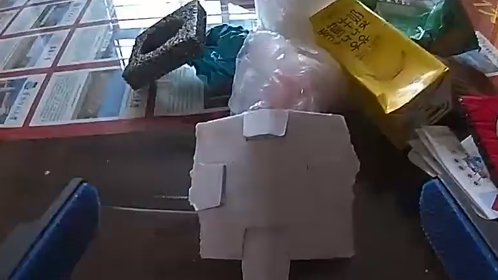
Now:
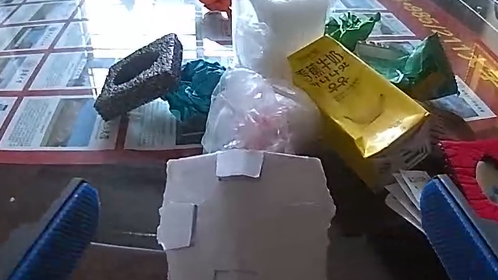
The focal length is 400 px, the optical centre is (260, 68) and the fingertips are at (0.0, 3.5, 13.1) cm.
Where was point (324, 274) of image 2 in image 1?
[351, 228]
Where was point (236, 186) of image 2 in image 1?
[263, 146]
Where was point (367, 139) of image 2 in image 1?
[389, 95]
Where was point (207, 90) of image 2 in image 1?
[232, 54]
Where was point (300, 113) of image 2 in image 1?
[323, 72]
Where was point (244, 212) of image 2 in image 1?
[271, 170]
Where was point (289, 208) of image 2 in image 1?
[314, 165]
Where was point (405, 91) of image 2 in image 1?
[425, 47]
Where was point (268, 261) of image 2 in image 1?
[296, 217]
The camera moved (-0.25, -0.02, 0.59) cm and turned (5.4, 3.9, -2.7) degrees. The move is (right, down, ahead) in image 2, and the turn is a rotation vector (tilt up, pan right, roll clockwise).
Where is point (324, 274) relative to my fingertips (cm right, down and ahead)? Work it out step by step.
In image 1: (351, 228)
Lens distortion: too large to triangulate
Estimated depth ≈ 17.0 cm
Right of the camera ≈ 3.1 cm
Down from the camera ≈ 9.7 cm
Offset = (right, down, depth) - fingertips = (3.1, 9.7, 17.0) - (0.0, 3.5, 13.1) = (3.1, 6.2, 3.9) cm
Between the fingers? no
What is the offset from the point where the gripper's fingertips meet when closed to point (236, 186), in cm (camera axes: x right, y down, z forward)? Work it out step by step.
In image 1: (263, 146)
Lens distortion: small
With the camera's turn undone = (263, 146) rotated by (-5.4, -3.9, 2.7) degrees = (231, 186)
Parallax in x = 231 - 236 = -5 px, too small to triangulate
Estimated depth ≈ 17.9 cm
Right of the camera = (x - centre x) * depth / focal length = (236 - 260) * 17.9 / 400 = -1.1 cm
Down from the camera = (y - centre y) * depth / focal length = (186 - 68) * 17.9 / 400 = 5.3 cm
Offset = (right, down, depth) - fingertips = (-1.1, 5.3, 17.9) - (0.0, 3.5, 13.1) = (-1.1, 1.8, 4.8) cm
Between the fingers? no
